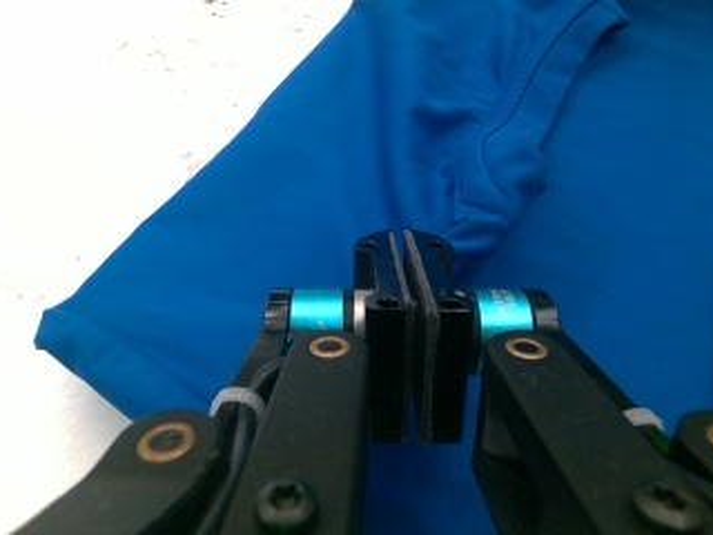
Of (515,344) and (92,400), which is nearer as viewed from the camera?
(515,344)

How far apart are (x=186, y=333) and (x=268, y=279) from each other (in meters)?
0.030

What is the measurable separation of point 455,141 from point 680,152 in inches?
3.21

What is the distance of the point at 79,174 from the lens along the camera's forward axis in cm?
19.1

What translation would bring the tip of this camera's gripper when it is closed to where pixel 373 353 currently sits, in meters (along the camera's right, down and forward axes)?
(-0.007, 0.008, -0.028)

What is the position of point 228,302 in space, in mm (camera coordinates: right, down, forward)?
(-39, 11, 149)

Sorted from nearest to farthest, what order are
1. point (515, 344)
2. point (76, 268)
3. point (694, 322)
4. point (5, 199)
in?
point (515, 344), point (694, 322), point (76, 268), point (5, 199)

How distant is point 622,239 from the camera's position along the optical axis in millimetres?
152

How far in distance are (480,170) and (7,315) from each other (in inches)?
6.49

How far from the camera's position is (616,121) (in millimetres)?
180

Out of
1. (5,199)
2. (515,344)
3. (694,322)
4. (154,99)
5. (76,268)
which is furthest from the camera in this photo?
(154,99)

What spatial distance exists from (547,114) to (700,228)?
0.064 metres

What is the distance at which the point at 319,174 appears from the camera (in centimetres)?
17.3

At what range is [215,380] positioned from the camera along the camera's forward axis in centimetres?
12.9

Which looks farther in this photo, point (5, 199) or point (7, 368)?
point (5, 199)

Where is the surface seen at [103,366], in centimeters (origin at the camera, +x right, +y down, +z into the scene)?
(-6.7, 2.6, 12.8)

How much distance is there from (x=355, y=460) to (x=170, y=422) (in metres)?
0.025

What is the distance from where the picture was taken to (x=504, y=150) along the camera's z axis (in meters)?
0.166

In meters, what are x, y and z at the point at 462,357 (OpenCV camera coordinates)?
(0.018, 0.016, 0.084)

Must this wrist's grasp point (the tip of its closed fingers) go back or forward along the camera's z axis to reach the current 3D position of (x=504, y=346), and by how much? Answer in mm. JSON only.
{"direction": "back", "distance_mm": 38}

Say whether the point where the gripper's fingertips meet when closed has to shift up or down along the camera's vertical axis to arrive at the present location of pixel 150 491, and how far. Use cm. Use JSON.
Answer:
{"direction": "down", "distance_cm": 1.7}

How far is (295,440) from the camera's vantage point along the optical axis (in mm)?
57

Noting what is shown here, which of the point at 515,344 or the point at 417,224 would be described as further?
the point at 417,224

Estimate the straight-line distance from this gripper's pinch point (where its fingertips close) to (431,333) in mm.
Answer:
31

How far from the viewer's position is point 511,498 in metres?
0.072

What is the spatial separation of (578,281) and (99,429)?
143mm

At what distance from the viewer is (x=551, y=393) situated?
0.065 meters
